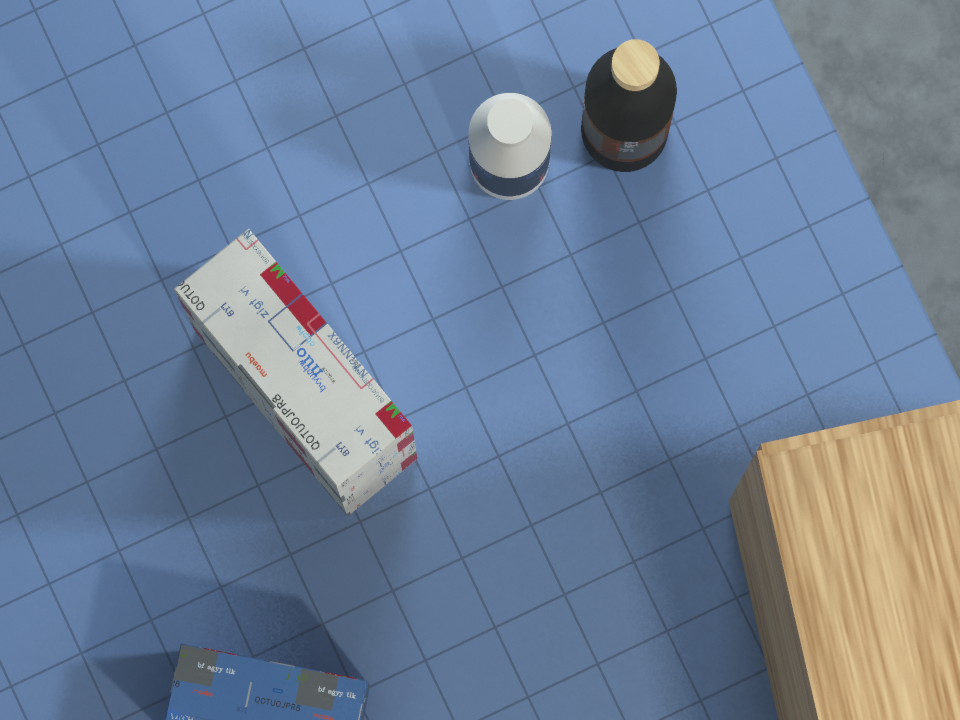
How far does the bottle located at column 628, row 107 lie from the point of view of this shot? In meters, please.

2.79 m

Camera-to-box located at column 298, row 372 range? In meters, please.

2.74 m

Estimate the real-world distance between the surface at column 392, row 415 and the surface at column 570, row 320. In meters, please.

0.25 m

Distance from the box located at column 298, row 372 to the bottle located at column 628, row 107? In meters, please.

0.28 m

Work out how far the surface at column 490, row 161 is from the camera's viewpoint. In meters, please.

2.85 m

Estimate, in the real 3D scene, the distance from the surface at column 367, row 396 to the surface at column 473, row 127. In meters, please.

0.22 m

